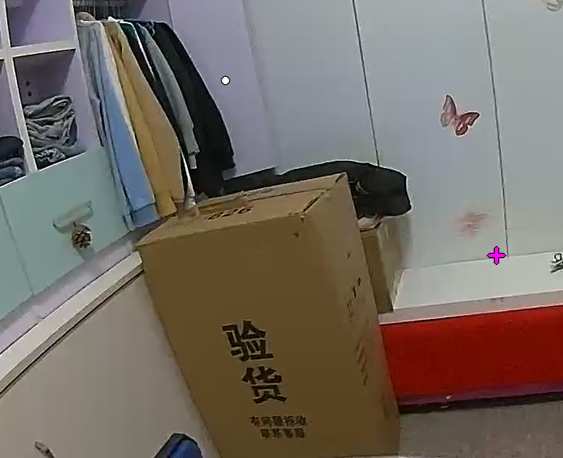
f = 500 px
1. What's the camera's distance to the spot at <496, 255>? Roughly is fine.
5 feet
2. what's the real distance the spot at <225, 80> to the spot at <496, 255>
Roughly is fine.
4 feet
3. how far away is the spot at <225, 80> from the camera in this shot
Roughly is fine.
5 feet
